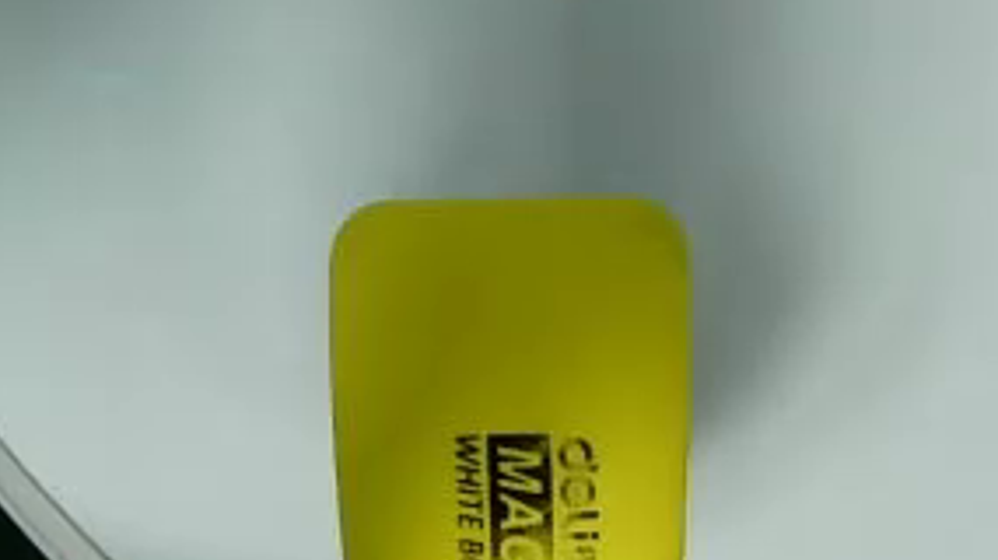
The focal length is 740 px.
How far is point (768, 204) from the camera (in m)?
0.168
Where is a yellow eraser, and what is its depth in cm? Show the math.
Position in the image: (509, 330)
Edges: (344, 537), (681, 537)
Size in pixels = 681 - 344 = 337 px
True size ≈ 4.3 cm
Distance = focal length * true size / size in pixels = 740 * 4.3 / 337 = 9.4 cm
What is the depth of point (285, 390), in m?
0.173
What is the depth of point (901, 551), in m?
0.167
